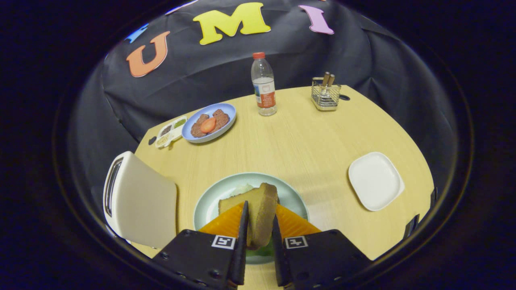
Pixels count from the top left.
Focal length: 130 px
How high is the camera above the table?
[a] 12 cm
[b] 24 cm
[b] 24 cm
